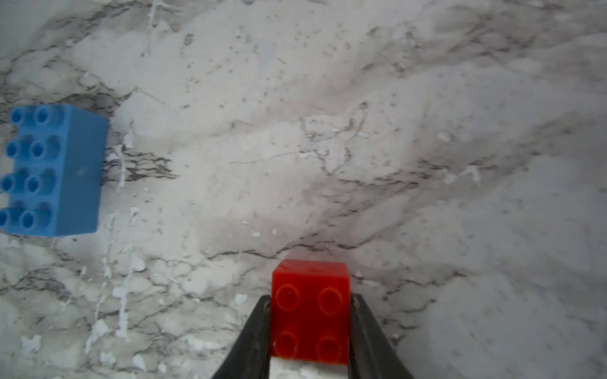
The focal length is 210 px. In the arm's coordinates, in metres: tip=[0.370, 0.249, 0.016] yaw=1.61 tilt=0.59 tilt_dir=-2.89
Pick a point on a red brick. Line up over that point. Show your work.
Red brick: pixel (311, 311)
Going straight down, the gripper lands at: (306, 309)
Error right in the image ~ 0.003 m
Error up in the image ~ 0.005 m
Image right, in the arm's axes = (cos(yaw), sin(yaw)) = (cos(1.61), sin(1.61)) = (-0.039, 0.999)
Image up, in the arm's axes = (-sin(yaw), cos(yaw)) = (-0.999, -0.039)
Move = error right * image right + error up * image up = 0.003 * (-0.039, 0.999) + 0.005 * (-0.999, -0.039) = (-0.005, 0.003) m
New position = tip + move = (0.370, 0.249) + (-0.005, 0.003) = (0.365, 0.252) m
Length of the move = sqrt((-0.005)**2 + 0.003**2) = 0.006 m
Lined up to begin with (within 0.02 m)? 0.006 < 0.02, so yes
